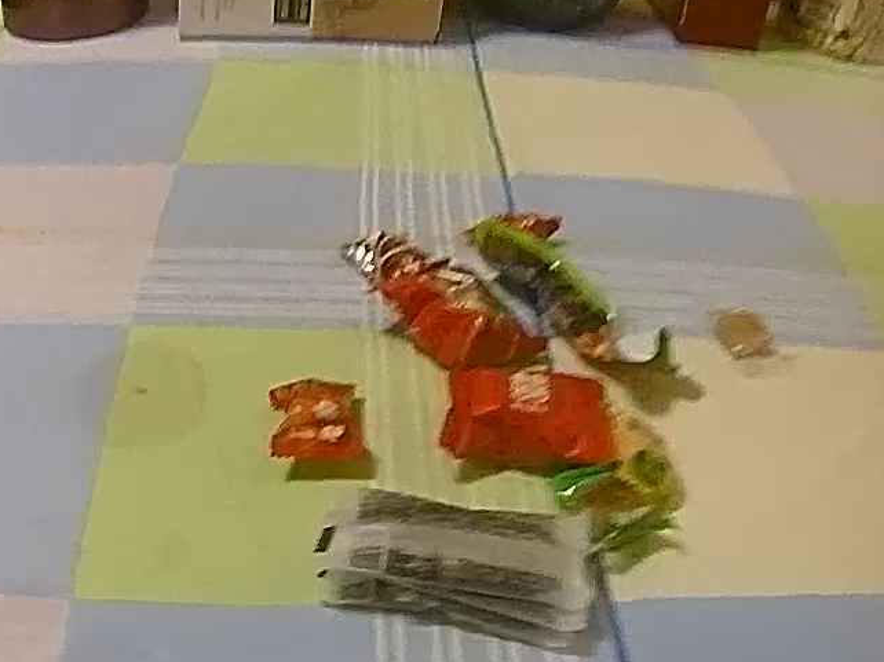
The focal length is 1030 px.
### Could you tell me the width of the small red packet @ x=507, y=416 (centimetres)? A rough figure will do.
4

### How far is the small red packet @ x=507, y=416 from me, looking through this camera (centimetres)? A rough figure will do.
36

